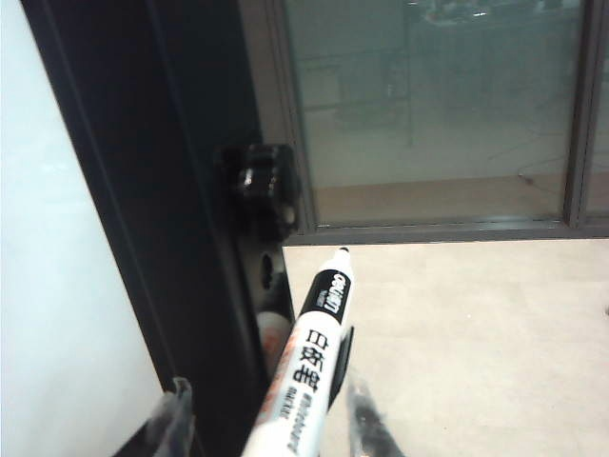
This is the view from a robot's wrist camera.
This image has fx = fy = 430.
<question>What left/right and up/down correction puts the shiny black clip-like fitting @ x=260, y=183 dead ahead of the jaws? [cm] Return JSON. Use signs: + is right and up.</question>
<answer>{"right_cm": -0.2, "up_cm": 4.2}</answer>
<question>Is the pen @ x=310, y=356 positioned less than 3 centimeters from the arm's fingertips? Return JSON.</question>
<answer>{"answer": true}</answer>
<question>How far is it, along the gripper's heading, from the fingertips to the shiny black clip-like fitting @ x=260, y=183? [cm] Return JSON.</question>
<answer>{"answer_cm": 1.9}</answer>
